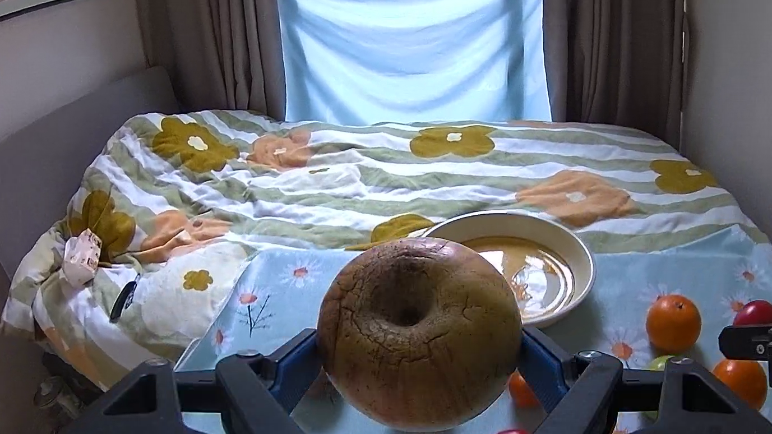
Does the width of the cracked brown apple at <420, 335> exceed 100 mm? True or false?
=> False.
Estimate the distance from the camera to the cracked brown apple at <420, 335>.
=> 117 mm.
